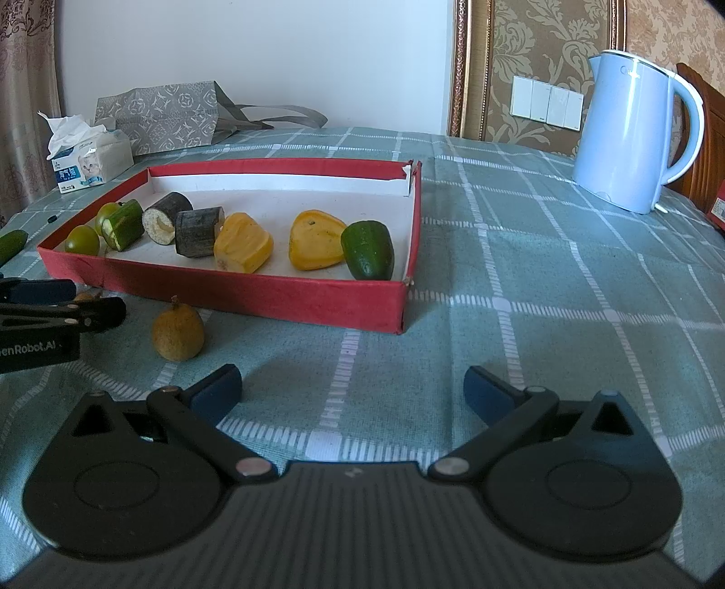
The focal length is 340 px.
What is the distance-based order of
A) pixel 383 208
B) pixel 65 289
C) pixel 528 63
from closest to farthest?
pixel 65 289 → pixel 383 208 → pixel 528 63

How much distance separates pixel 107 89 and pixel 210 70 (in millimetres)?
404

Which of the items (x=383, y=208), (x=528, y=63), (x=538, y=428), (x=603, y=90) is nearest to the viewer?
(x=538, y=428)

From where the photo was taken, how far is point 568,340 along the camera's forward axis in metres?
0.173

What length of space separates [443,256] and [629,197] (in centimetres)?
35.6

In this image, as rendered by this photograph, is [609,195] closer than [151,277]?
No

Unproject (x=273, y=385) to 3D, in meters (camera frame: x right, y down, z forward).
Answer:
(-0.038, 0.045, 0.152)

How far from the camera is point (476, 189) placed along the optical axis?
0.349 m

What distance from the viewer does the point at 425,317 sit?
0.619 feet

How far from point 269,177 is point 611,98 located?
1.546 ft

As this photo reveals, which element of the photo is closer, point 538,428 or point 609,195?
point 538,428

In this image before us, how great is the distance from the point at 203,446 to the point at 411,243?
0.505 ft

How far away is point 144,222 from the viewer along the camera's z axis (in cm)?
23.8

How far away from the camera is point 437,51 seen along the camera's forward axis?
59.8 cm

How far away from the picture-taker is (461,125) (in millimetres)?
608

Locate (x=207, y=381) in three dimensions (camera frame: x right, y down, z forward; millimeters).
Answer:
(-51, 32, 106)

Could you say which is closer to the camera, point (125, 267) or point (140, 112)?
point (125, 267)

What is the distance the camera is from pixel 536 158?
0.483 metres

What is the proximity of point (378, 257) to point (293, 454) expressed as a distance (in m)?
0.117

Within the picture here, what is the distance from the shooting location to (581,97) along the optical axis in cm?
51.2

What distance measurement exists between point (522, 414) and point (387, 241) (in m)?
0.144

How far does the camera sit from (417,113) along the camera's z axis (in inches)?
27.32

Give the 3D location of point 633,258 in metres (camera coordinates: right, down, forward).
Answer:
(0.277, -0.030, 0.249)
